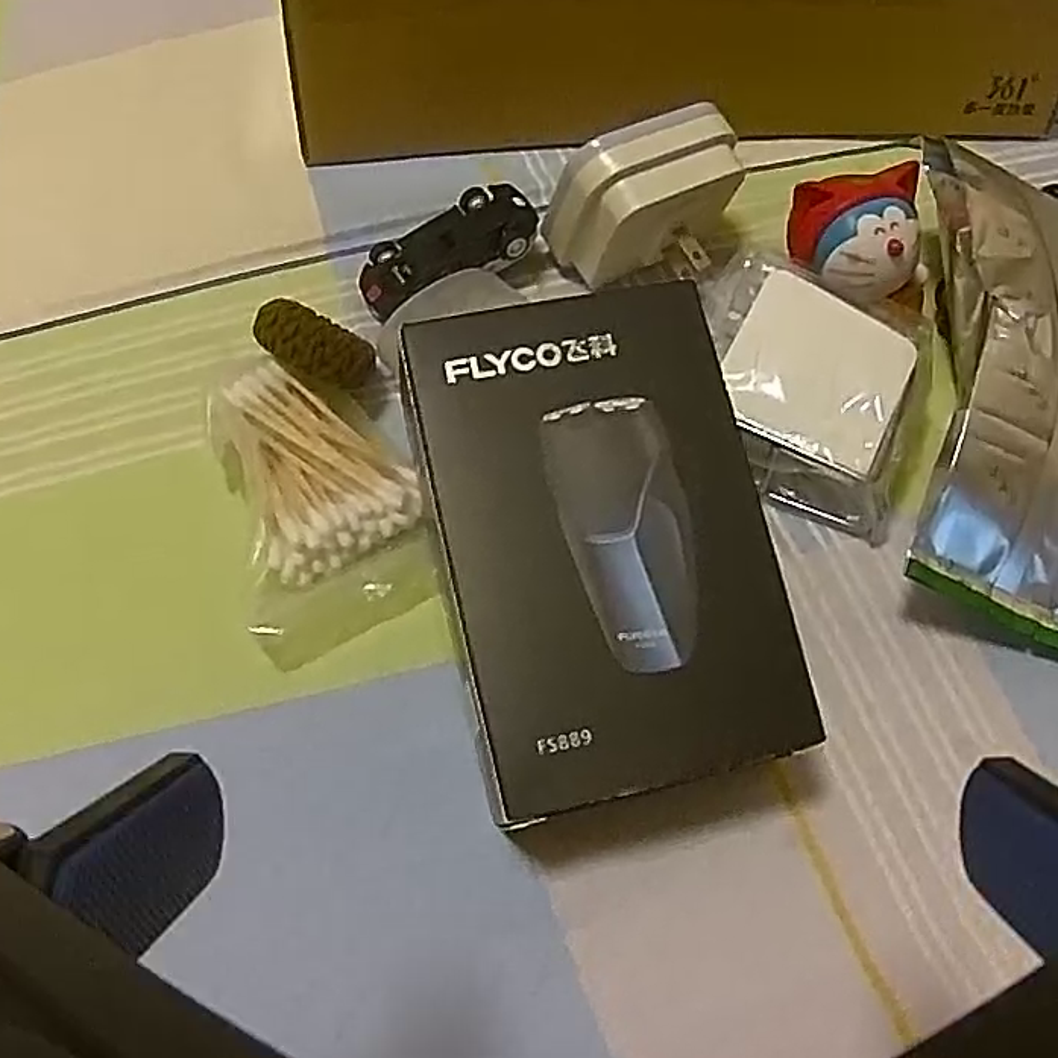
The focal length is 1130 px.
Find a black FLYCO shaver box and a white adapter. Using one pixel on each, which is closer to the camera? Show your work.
Black FLYCO shaver box: at (610, 547), depth ≈ 26.9 cm
White adapter: at (648, 198), depth ≈ 36.1 cm
Depths: 26.9 < 36.1
Closer: black FLYCO shaver box
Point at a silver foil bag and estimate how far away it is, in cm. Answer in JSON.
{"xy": [1028, 425], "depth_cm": 31.6}
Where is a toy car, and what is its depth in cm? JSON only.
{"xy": [451, 243], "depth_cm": 39.3}
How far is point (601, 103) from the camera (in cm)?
43.3
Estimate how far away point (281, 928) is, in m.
0.268
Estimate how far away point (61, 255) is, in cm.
40.1
